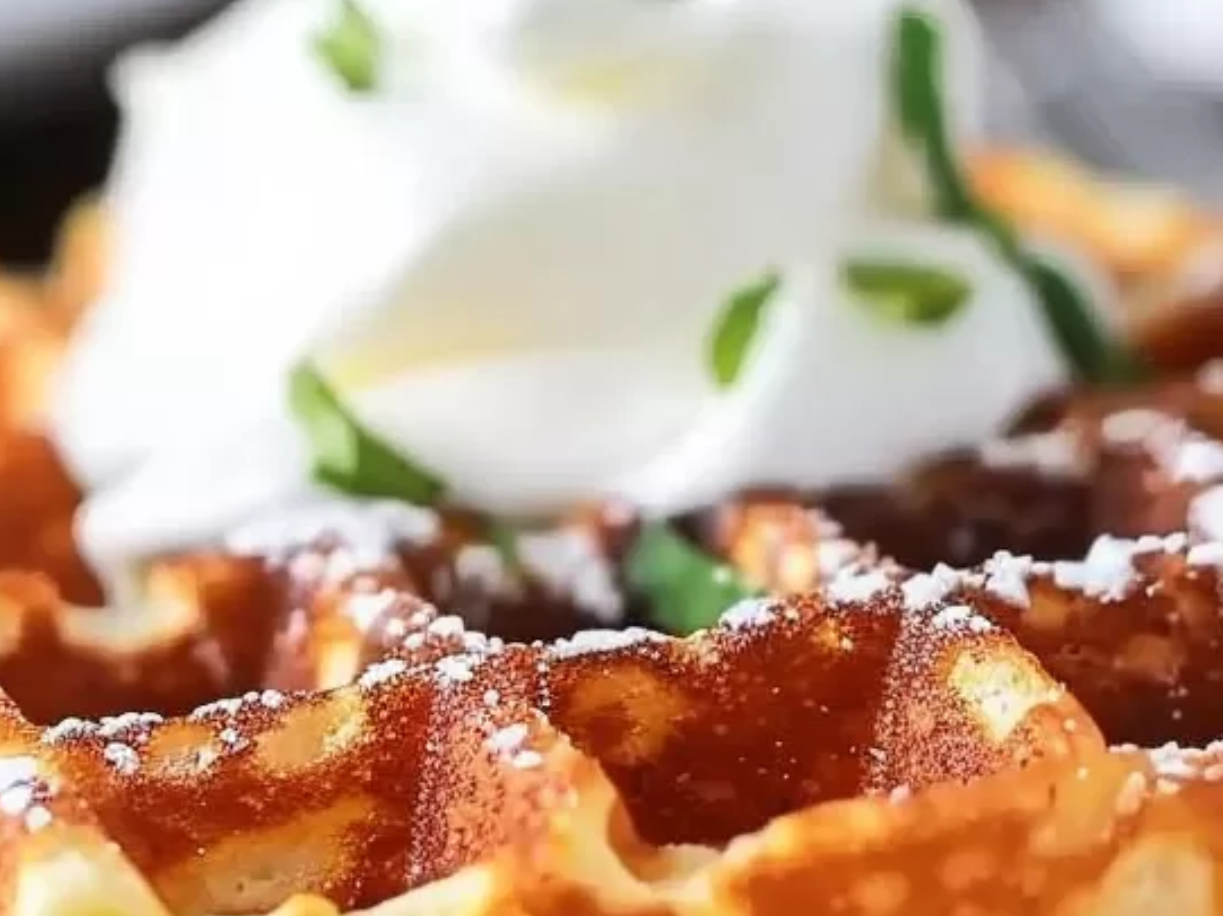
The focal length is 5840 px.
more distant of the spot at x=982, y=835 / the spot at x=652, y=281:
The spot at x=652, y=281.
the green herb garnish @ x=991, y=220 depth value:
39.0 centimeters.
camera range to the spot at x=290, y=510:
36.9 centimeters.
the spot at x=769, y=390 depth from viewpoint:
36.6 centimeters.
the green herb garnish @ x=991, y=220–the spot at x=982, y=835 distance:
9.0 centimeters.
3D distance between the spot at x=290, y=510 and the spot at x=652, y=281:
2.8 centimeters.
